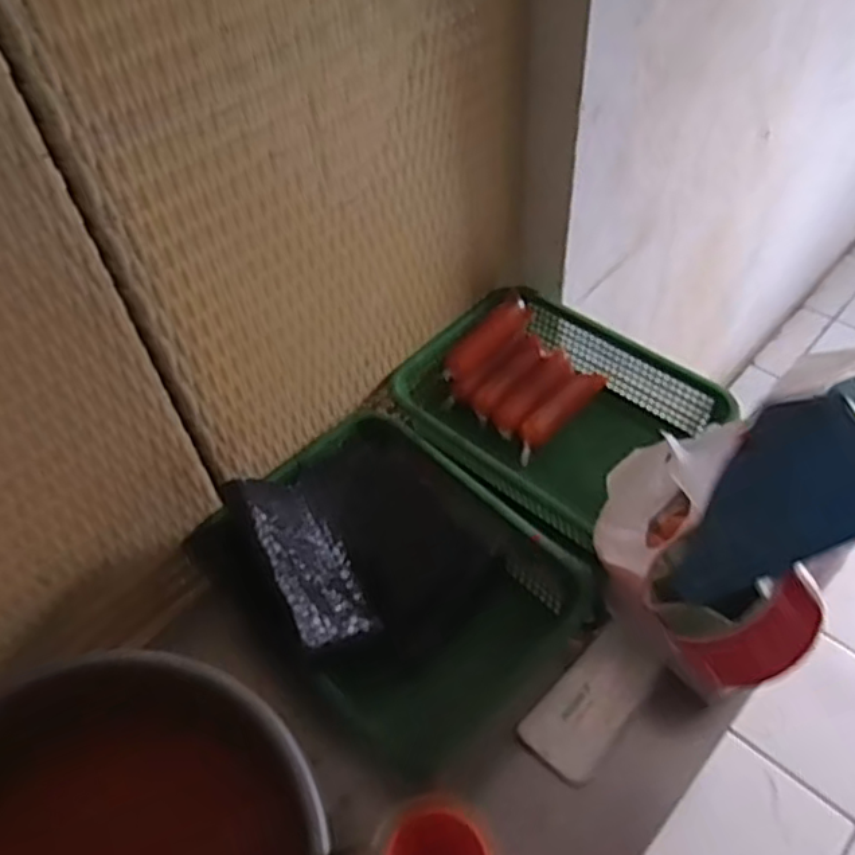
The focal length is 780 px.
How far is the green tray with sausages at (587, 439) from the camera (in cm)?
94.9
